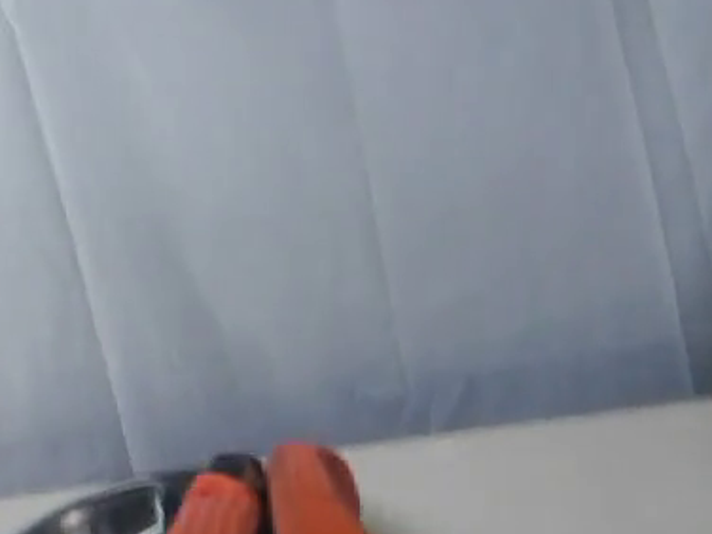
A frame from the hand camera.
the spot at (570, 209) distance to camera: 716 mm
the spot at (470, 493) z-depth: 630 mm
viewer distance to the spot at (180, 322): 737 mm
